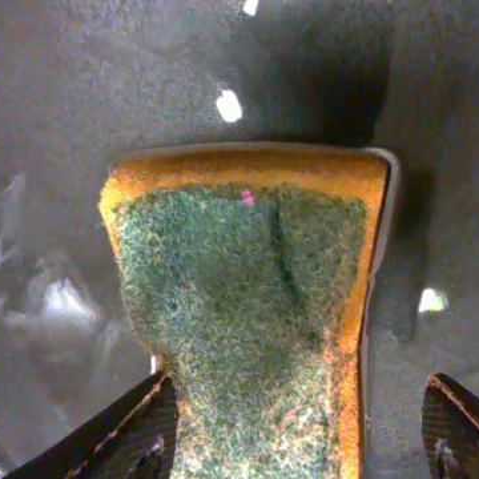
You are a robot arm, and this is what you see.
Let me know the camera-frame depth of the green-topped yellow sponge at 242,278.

9 centimetres.

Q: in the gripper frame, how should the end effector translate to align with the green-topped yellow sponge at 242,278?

1 centimetre to the left; 3 centimetres up.

